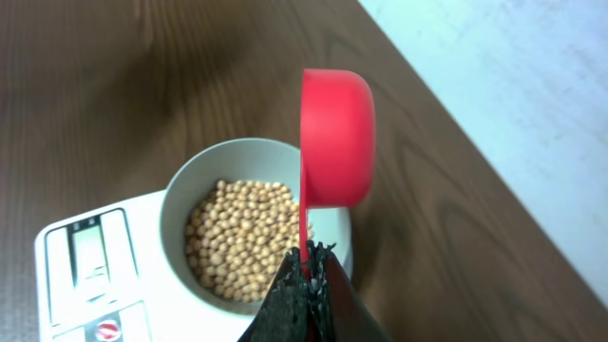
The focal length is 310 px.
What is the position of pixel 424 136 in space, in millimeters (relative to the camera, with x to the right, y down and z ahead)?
(156, -42, 391)

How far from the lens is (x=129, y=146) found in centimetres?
29.3

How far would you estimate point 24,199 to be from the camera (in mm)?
248

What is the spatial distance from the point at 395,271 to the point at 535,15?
0.964ft

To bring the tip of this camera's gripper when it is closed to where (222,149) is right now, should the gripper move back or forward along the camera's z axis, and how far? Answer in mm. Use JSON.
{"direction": "forward", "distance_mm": 124}

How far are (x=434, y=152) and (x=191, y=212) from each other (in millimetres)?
296

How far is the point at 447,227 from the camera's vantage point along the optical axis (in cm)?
32.6

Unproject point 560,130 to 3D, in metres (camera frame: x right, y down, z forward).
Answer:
(0.267, -0.040, 0.315)

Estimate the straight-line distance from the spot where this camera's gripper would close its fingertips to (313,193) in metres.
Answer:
0.03

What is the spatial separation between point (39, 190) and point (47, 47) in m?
0.18

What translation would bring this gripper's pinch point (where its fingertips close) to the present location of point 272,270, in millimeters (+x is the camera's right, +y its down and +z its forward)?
(-20, 36, 121)

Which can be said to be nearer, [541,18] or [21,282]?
[21,282]

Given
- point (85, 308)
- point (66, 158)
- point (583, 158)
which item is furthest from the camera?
point (583, 158)

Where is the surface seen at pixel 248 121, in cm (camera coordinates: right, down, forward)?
(-5.8, -5.3, 34.1)

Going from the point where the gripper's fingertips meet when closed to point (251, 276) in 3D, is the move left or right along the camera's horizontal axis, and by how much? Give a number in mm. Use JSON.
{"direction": "left", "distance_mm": 34}

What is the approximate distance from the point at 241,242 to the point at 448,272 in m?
0.21

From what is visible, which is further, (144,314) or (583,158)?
(583,158)

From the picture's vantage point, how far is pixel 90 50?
344 millimetres

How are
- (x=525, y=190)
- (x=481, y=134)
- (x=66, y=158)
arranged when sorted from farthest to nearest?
1. (x=481, y=134)
2. (x=525, y=190)
3. (x=66, y=158)

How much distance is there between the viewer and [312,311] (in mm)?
68

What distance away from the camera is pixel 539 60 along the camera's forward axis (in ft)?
1.04

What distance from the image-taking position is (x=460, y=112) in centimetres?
41.1

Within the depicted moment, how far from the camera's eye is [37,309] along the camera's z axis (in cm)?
21.3

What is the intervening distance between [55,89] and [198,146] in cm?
15.5

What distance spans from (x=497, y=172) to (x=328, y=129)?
36.6 cm

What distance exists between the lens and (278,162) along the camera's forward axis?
0.24m

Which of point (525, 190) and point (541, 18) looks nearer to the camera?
point (541, 18)
